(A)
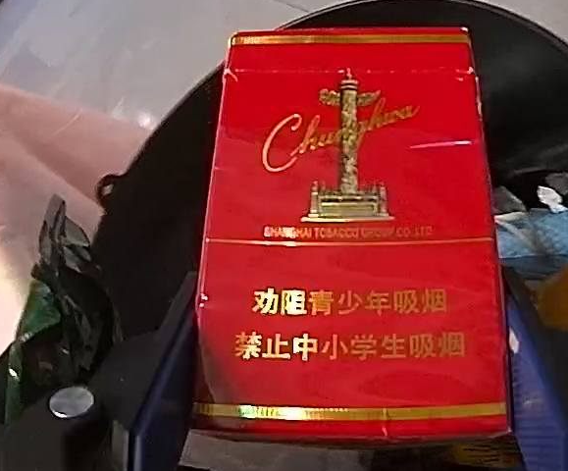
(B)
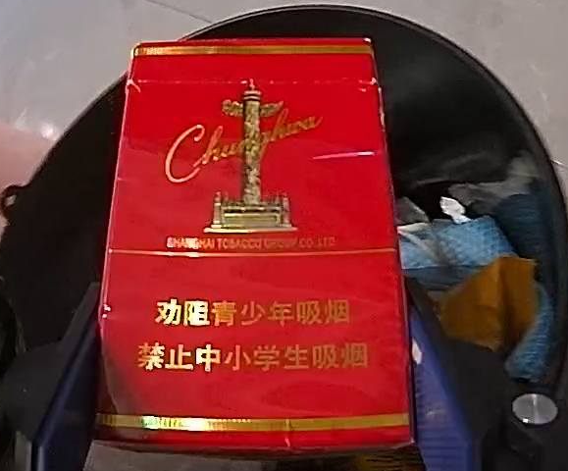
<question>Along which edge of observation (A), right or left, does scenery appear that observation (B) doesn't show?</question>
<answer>left</answer>
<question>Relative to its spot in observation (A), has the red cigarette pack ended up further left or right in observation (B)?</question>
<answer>left</answer>
